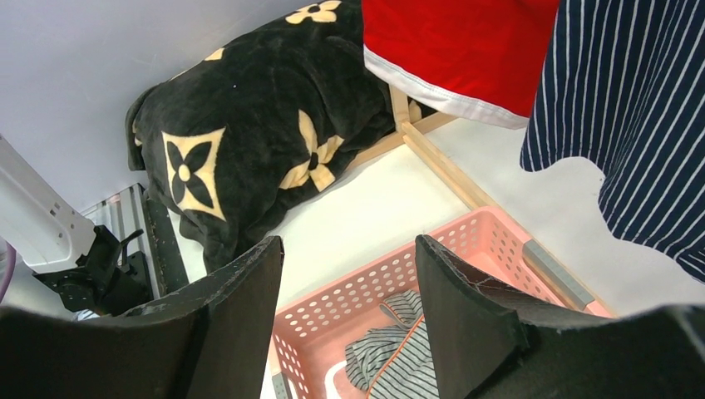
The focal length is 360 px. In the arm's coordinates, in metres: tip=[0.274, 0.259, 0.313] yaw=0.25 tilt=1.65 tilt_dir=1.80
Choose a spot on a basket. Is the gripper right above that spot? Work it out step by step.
Basket: pixel (331, 317)
Going straight down, the gripper lands: below the image
Gap right in the image ≈ -0.079 m
Gap up in the image ≈ 0.103 m
Image right, in the arm's axes = (cos(yaw), sin(yaw)) = (cos(0.25), sin(0.25)) = (0.969, 0.247)
Image up, in the arm's axes = (-sin(yaw), cos(yaw)) = (-0.247, 0.969)
Move = gap right * image right + gap up * image up = -0.079 * (0.969, 0.247) + 0.103 * (-0.247, 0.969) = (-0.102, 0.080) m
Goal = tip + move = (0.274, 0.259) + (-0.102, 0.080) = (0.172, 0.339) m
Distance to move = sqrt((-0.102)^2 + 0.080^2) = 0.130 m
Lined up (within 0.02 m)? 0.130 >= 0.02, so no
